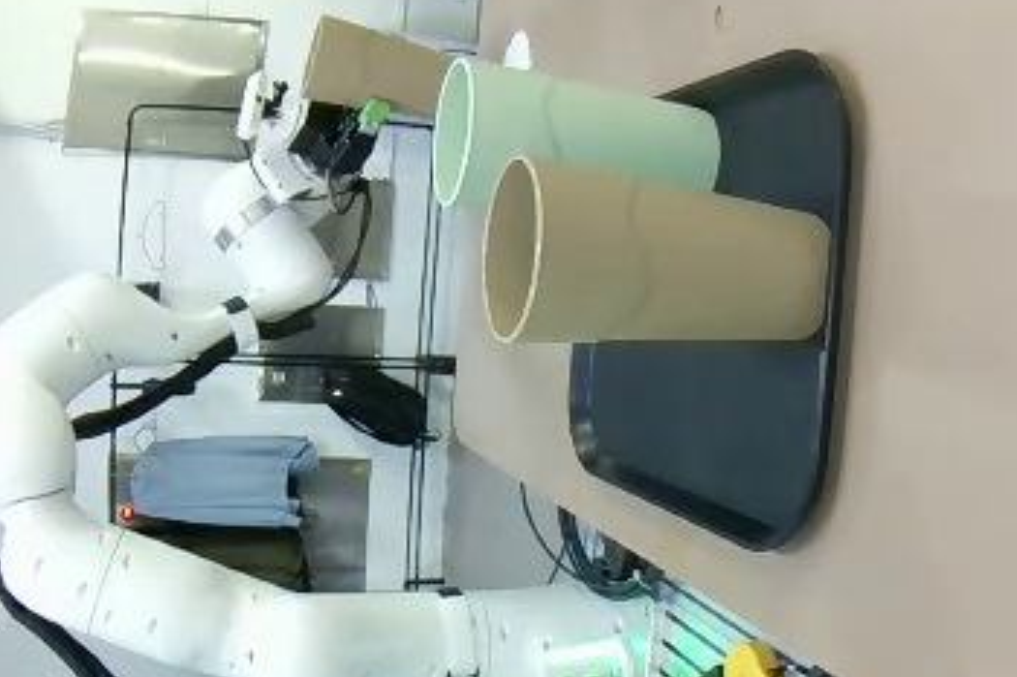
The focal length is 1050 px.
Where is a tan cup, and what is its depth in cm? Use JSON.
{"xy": [594, 257], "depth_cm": 43.9}
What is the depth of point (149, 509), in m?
3.87
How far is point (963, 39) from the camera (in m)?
0.40
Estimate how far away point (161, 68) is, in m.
3.77
